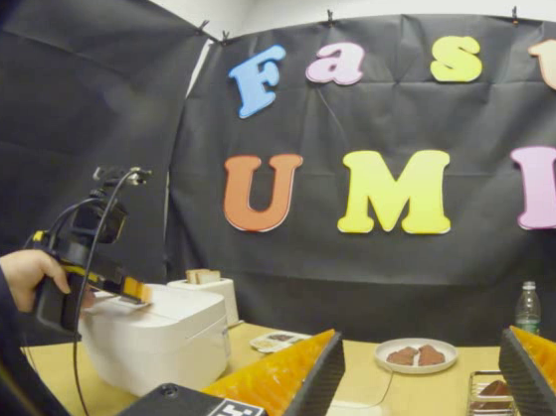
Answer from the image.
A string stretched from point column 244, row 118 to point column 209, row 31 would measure 73.5 cm.
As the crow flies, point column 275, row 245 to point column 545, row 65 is 129.5 cm.
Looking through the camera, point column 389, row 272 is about 93.8 cm away.
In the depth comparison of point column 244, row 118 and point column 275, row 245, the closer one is point column 275, row 245.
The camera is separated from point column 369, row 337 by 92.2 cm.
